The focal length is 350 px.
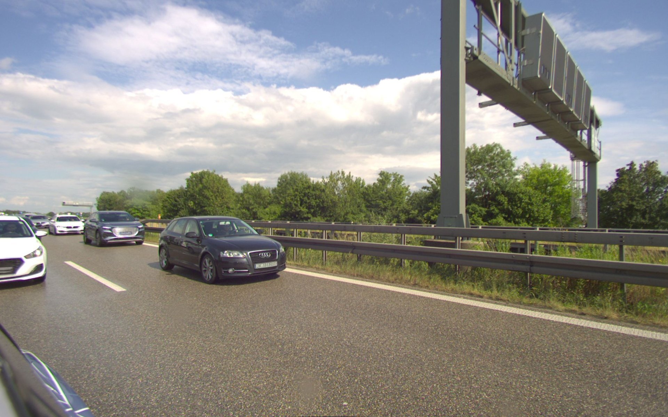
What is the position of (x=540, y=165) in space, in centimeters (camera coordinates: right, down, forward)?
(2366, -456, 3872)

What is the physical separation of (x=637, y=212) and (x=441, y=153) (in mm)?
35216

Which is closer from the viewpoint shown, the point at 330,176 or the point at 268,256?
the point at 268,256

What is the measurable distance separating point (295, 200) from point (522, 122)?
116 ft

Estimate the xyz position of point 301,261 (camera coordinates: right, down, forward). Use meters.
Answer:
(-0.77, 1.51, 9.93)

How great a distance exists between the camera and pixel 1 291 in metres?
6.70

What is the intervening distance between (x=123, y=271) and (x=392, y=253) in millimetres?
6851

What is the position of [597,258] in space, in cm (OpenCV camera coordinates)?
(461, 85, 595)

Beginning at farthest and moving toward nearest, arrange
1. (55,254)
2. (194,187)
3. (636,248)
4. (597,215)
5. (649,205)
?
(194,187)
(649,205)
(597,215)
(55,254)
(636,248)

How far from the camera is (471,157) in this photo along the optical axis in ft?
109

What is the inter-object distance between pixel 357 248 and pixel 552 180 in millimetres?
36532

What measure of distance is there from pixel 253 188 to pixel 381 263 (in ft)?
176

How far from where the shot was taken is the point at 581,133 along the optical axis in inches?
689

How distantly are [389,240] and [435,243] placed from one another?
121 cm

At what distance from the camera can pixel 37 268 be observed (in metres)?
7.48

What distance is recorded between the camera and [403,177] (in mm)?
55735

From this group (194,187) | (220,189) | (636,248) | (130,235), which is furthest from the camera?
(194,187)

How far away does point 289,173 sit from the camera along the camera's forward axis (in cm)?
5838

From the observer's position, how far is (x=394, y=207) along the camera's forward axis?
4056 centimetres

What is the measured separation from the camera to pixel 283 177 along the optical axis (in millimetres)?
58861

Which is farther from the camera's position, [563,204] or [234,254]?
[563,204]

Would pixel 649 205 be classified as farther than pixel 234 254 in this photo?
Yes

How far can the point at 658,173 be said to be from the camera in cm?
3183
